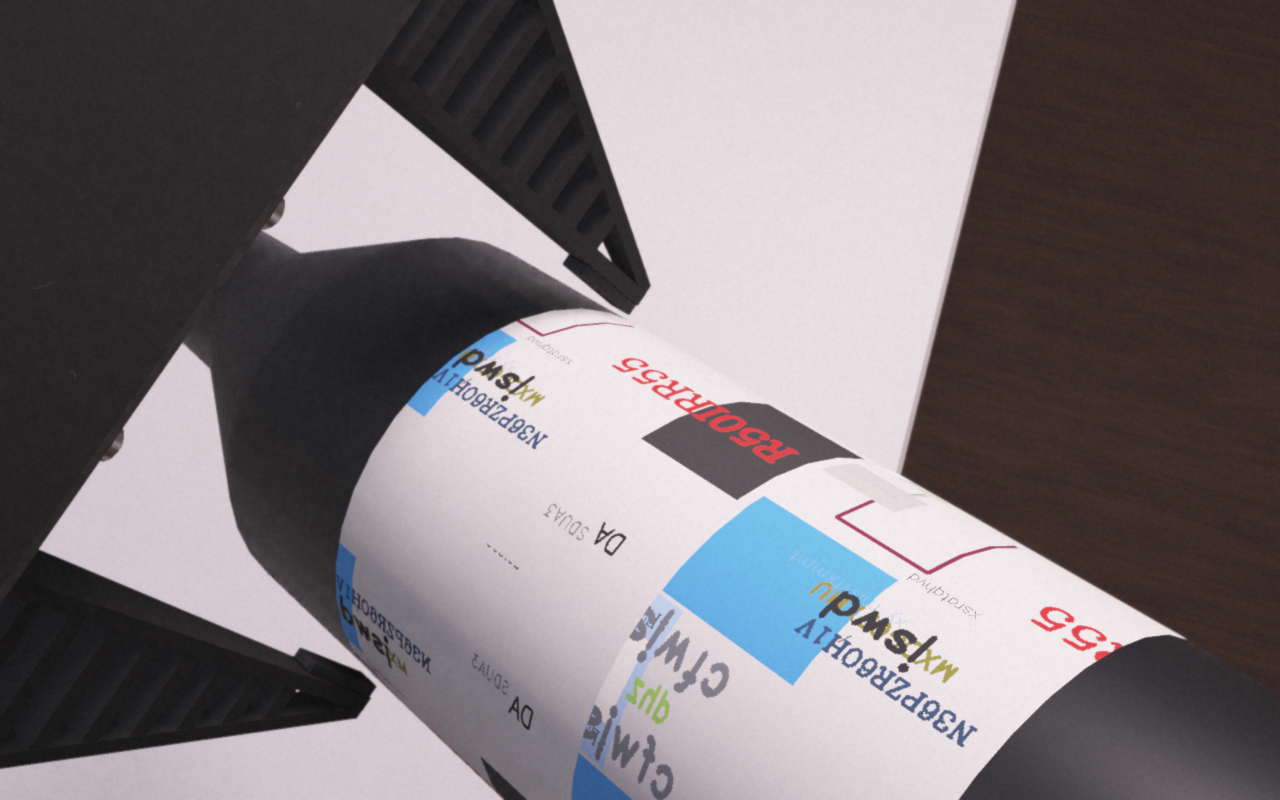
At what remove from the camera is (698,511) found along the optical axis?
211 mm

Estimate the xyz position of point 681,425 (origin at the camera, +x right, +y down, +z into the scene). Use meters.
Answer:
(0.006, 0.004, 0.226)

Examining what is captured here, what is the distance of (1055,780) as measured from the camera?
17.0 cm

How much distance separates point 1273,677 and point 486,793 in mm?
1013

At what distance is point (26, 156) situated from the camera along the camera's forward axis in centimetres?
16.0

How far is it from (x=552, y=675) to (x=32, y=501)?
0.072 metres

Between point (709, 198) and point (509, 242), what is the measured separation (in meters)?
0.079

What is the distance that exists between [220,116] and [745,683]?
0.301 ft

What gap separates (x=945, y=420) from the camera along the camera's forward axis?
1413 mm

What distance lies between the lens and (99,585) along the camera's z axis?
0.727 ft

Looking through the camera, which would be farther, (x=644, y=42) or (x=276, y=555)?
(x=644, y=42)

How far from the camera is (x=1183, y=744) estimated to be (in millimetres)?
171

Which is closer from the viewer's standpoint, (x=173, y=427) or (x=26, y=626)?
(x=26, y=626)

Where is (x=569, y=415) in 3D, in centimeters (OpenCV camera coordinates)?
(-1.0, 0.2, 23.0)

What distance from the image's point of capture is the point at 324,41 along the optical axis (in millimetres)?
177

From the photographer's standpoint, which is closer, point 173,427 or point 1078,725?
point 1078,725

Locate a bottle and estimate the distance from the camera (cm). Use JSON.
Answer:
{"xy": [668, 562], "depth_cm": 20.6}

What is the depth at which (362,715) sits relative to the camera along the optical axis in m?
0.528
